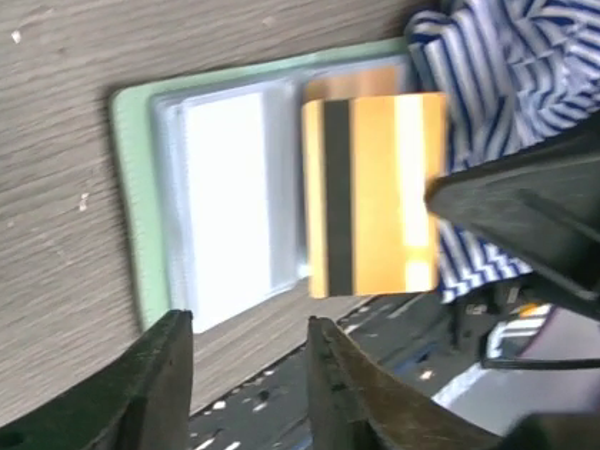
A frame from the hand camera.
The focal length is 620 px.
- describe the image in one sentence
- A black gripper holds a gold card with a dark stripe over an open pale green holder with clear sleeves on a wood-look surface, with striped cloth and dark equipment nearby.
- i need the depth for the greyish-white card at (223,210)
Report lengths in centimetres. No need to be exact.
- 24 centimeters
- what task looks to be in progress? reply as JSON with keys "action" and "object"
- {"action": "putting into or taking out of a clear sleeve", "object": "bank-style card"}
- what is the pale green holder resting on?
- a wood-grain surface
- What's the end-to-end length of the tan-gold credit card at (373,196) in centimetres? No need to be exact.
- 8 centimeters
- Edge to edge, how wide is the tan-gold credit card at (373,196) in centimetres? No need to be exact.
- 5 centimeters
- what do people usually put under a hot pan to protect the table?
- a trivet
